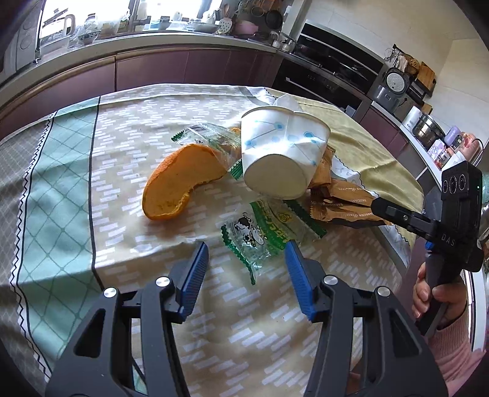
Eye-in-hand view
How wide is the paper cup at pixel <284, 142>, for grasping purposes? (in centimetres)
6.4 centimetres

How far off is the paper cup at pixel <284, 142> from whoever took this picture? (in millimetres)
142 millimetres

